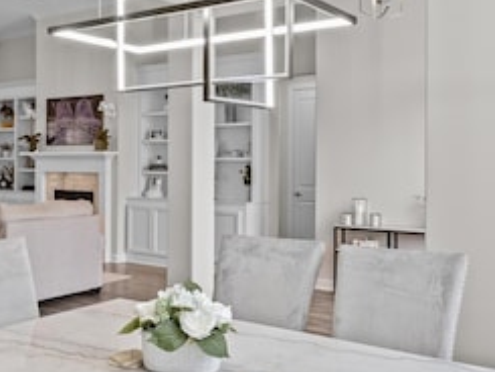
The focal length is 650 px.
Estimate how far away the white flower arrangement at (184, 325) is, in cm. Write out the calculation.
Edge pixels: (120, 329), (234, 329)
Physical size ≈ 30.6 cm
Apparent size = 234 - 120 = 114 px
Distance from the camera = focal length × physical size / apparent size = 650 × 30.6 / 114 = 174.5 cm
